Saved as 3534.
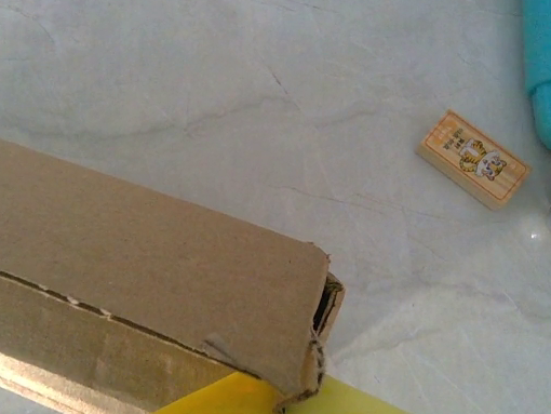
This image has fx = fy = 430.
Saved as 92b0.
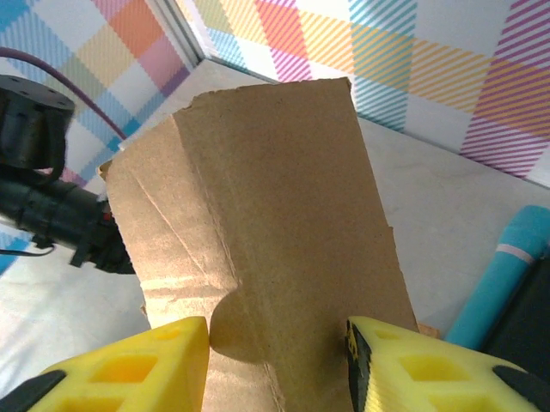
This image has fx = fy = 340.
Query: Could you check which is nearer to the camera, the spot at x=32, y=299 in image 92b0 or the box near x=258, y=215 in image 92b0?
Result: Going with the box near x=258, y=215 in image 92b0.
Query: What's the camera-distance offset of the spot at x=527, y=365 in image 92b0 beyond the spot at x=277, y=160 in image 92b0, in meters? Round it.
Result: Around 0.21 m, I think.
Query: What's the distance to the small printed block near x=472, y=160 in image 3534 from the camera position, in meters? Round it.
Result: About 0.25 m from the camera.
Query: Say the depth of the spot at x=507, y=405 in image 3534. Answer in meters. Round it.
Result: It's about 0.23 m away.
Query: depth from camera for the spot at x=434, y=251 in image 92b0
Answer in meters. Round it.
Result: Roughly 0.44 m.
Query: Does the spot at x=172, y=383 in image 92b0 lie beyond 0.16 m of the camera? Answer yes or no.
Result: No
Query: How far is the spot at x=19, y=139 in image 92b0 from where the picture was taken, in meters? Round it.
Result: 0.26 m, roughly.
